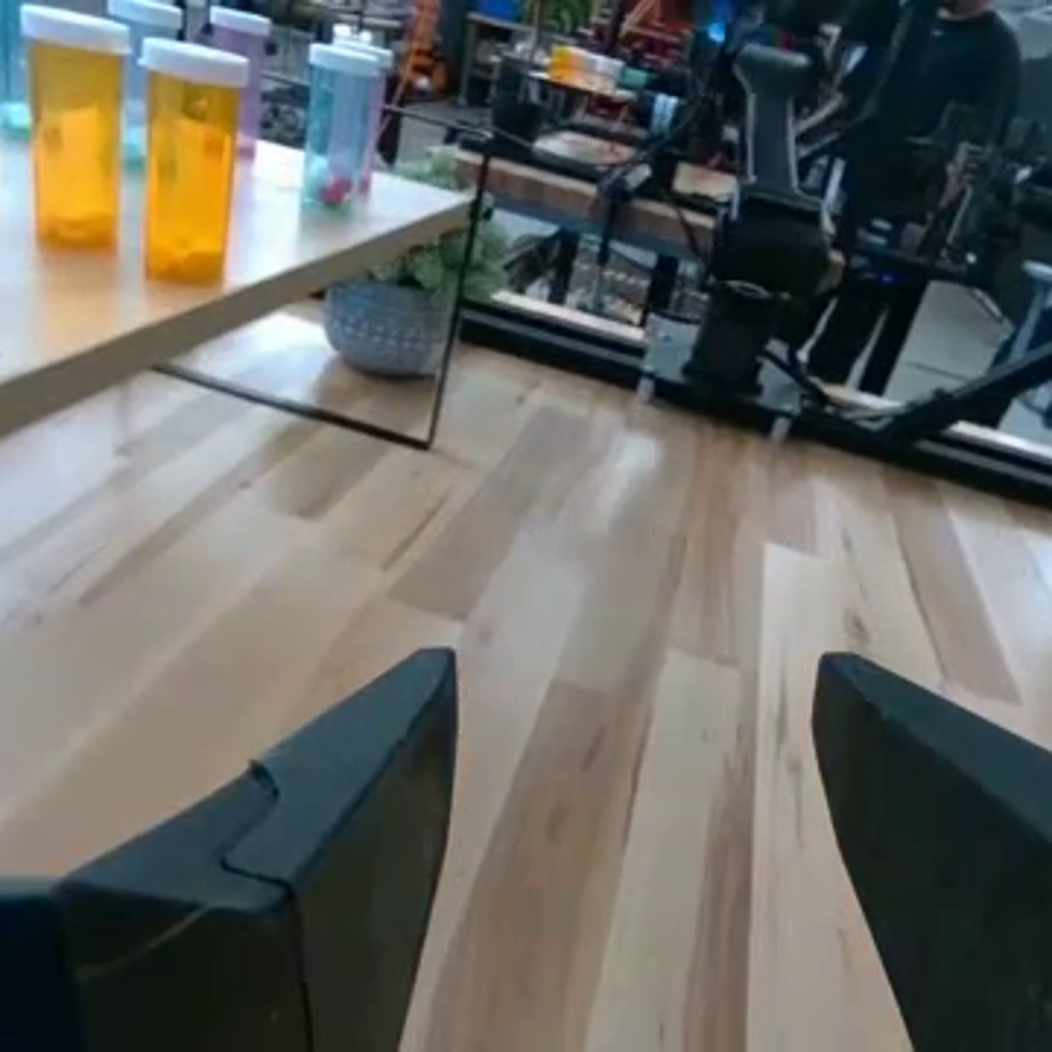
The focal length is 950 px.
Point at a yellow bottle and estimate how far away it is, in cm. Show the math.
Position in the image: (194, 74)
Endpoints: (147, 162), (235, 162)
Apparent size = 235 - 147 = 88 px
Real size ≈ 2.3 cm
Depth = focal length × real size / apparent size = 950 × 2.3 / 88 = 24.8 cm
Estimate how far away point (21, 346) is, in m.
0.209
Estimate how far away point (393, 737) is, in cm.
8.0
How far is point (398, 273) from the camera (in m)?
0.602
